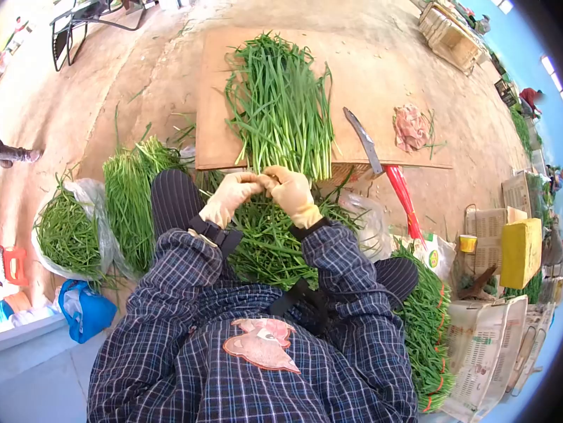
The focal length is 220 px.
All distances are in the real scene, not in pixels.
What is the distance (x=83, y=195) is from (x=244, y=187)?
2.624ft

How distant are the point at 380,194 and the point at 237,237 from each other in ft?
2.851

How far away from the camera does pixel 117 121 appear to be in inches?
33.32

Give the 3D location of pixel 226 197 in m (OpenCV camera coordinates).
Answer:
(-0.099, -0.025, 0.380)

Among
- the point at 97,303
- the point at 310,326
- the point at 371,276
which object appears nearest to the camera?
the point at 371,276

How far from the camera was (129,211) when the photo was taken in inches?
27.80

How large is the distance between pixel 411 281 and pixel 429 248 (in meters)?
0.815

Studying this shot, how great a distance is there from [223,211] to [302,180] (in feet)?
0.506

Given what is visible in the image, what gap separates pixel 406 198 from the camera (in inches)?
23.58

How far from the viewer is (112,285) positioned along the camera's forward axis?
0.757 meters

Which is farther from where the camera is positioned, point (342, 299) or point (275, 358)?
point (342, 299)

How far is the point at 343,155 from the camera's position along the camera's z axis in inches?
22.11

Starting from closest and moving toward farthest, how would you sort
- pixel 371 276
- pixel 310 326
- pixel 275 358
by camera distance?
pixel 275 358 < pixel 371 276 < pixel 310 326

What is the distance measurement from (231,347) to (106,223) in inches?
35.04

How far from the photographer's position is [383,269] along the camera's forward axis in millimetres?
479

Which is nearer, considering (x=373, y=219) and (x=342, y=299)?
(x=342, y=299)

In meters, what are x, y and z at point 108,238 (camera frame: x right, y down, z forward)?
(-0.751, 0.116, 0.712)

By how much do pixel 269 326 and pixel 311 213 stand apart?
205 millimetres

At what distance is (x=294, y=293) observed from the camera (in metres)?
0.445

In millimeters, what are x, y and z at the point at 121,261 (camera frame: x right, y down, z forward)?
(-696, 223, 741)

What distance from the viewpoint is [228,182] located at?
0.408 metres

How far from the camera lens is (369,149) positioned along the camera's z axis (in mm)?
573

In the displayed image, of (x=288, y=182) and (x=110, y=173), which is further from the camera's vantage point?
(x=110, y=173)
